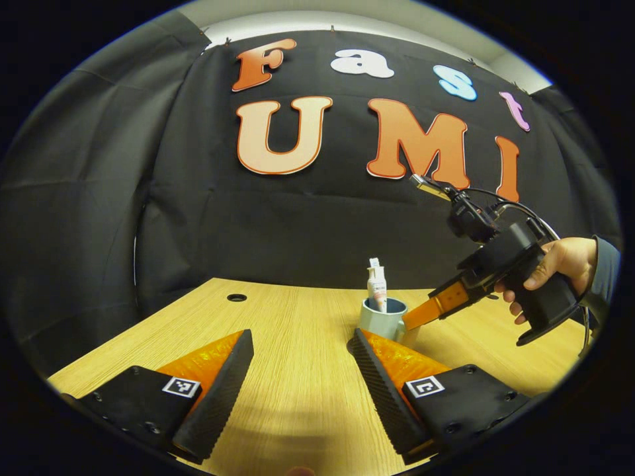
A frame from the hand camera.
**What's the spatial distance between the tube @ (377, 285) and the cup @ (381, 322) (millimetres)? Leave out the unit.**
75

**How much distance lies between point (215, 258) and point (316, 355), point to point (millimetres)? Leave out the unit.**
537

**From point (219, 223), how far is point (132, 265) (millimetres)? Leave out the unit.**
343

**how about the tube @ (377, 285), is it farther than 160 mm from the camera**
yes

